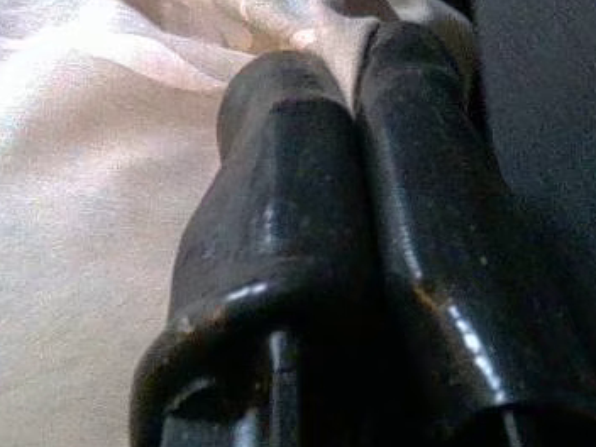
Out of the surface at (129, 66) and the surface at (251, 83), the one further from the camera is the surface at (129, 66).
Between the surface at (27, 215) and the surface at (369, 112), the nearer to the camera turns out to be the surface at (369, 112).
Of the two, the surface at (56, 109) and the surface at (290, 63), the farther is the surface at (56, 109).
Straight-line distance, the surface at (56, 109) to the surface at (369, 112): 2 inches.
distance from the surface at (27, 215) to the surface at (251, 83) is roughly 2 inches
